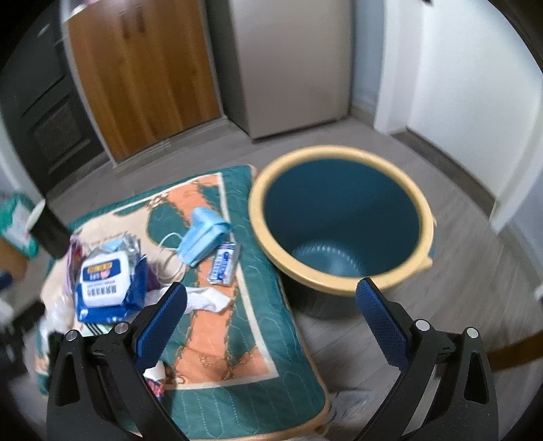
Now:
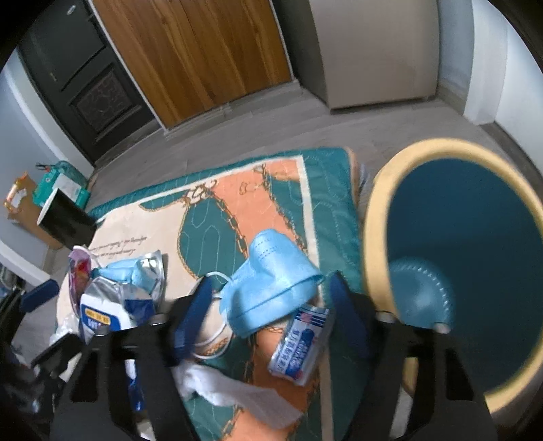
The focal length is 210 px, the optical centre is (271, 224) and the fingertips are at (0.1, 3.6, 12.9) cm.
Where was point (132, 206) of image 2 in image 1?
[106, 216]
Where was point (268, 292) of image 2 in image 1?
[201, 231]
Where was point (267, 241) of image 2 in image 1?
[200, 209]
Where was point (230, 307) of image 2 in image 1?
[183, 249]
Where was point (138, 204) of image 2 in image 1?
[112, 213]
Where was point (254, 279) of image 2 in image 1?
[194, 230]
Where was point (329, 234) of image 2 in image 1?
[235, 209]
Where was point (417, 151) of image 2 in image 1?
[289, 157]
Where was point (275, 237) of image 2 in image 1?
[204, 208]
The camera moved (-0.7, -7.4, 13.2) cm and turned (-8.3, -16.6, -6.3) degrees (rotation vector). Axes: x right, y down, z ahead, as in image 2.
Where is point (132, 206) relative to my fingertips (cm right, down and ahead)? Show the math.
In image 1: (106, 216)
Lens distortion: too large to triangulate
Depth ≈ 27.3 cm
Right of the camera ≈ -21.8 cm
Down from the camera ≈ -2.8 cm
From the fingertips = (right, down, depth) − fingertips = (-21.8, -2.8, 27.3) − (0.1, 3.6, 12.9) = (-21.9, -6.4, 14.4) cm
Would the fingertips close on that exact spot? no
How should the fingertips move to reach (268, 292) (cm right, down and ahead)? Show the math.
In image 1: (201, 231)
Lens distortion: small
Corrected for the turn = (201, 231) rotated by (8.3, 16.6, 6.3) degrees = (265, 197)
Disparity in y = 197 − 292 = -95 px
Pixels from centre = 197 − 224 = -27 px
Depth = (focal length × move down − pixels from centre × move ahead) ÷ disparity = (210 × (-7.4) − (-27) × 13.2) ÷ (-95) = (-1554 − (-356.4)) ÷ (-95) = -1197.6 ÷ (-95) = 12.6 cm
Right of the camera ≈ -0.2 cm
Down from the camera ≈ 4.2 cm
From the fingertips = (right, down, depth) − fingertips = (-0.2, 4.2, 12.6) − (0.1, 3.6, 12.9) = (-0.3, 0.6, -0.3) cm
Would the fingertips close on that exact spot? yes
